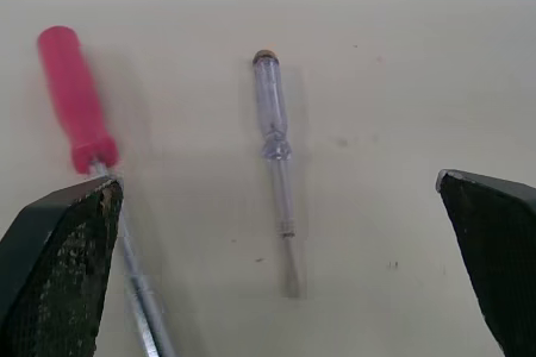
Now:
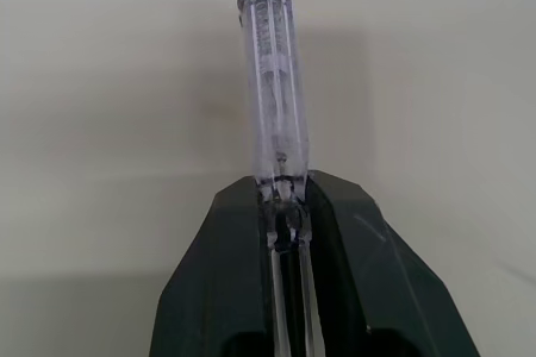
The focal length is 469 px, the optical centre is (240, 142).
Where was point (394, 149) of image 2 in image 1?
[431, 151]
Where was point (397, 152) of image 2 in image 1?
[433, 152]
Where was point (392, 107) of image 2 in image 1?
[426, 130]
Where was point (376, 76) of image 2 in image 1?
[414, 114]
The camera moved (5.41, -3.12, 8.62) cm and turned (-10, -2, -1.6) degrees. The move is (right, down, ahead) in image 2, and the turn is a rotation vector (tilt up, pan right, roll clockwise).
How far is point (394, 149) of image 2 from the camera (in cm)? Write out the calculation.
In image 1: (431, 151)
Lens distortion: small
Corrected for the turn = (431, 151) rotated by (10, 2, 1.6) degrees = (453, 74)
Shift in y = 74 - 149 = -75 px
Pixels from centre = 74 - 142 = -68 px
Depth = (focal length * move down - pixels from centre * move ahead) / shift = (469 * (-3.12) - (-68) * 8.62) / (-75) = (-1463.28 - (-586.16)) / (-75) = -877.12 / (-75) = 11.7 cm
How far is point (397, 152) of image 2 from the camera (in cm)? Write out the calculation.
In image 1: (433, 152)
Lens distortion: small
Corrected for the turn = (433, 152) rotated by (10, 2, 1.6) degrees = (455, 75)
Shift in y = 75 - 152 = -77 px
Pixels from centre = 75 - 142 = -67 px
Depth = (focal length * move down - pixels from centre * move ahead) / shift = (469 * (-3.12) - (-67) * 8.62) / (-77) = (-1463.28 - (-577.54)) / (-77) = -885.74 / (-77) = 11.5 cm
